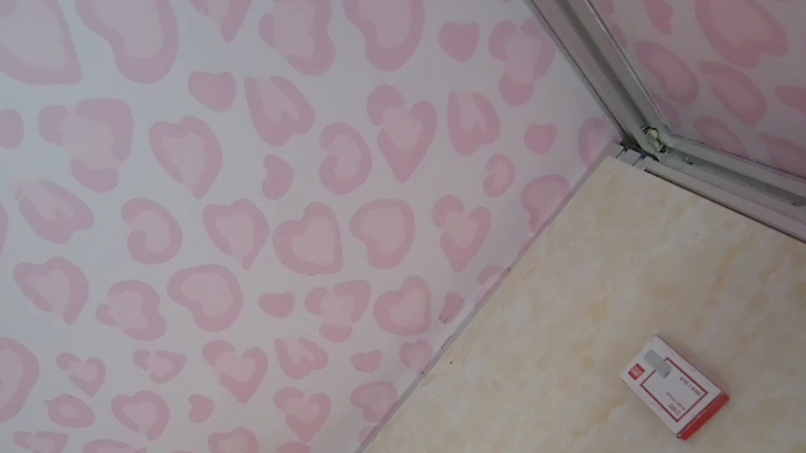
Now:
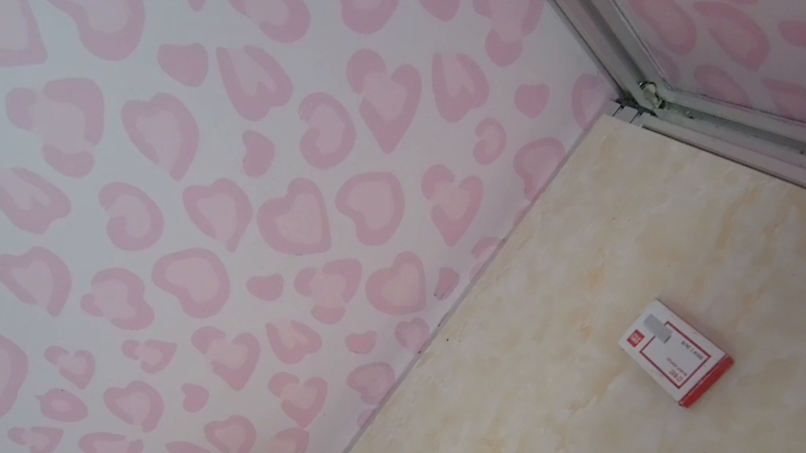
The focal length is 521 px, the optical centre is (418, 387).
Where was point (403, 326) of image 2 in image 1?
[408, 347]
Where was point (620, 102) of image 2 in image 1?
[624, 144]
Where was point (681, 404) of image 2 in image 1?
[679, 436]
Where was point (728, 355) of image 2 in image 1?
[723, 392]
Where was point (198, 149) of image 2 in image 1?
[220, 170]
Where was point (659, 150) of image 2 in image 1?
[661, 194]
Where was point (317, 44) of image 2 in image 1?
[340, 78]
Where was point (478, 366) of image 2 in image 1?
[481, 390]
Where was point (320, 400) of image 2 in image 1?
[323, 416]
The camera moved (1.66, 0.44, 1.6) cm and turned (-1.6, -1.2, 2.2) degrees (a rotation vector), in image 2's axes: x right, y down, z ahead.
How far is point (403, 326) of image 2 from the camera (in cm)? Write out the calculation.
Same point in image 1: (408, 347)
Lens distortion: small
With the camera's turn undone = (408, 347) rotated by (1.6, 1.2, -2.2) degrees = (417, 333)
Parallax in x = 417 - 403 = 14 px
Pixels from centre = 417 - 418 = -1 px
Depth = (focal length * move right - pixels from centre * move ahead) / parallax = (521 * 1.66 - (-1) * 1.6) / 14 = (864.86 - (-1.6)) / 14 = 866.46 / 14 = 61.9 cm
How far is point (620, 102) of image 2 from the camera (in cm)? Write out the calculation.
Same point in image 1: (624, 144)
Lens distortion: small, but non-square pixels can throw off triangulation
Estimated depth ≈ 53.8 cm
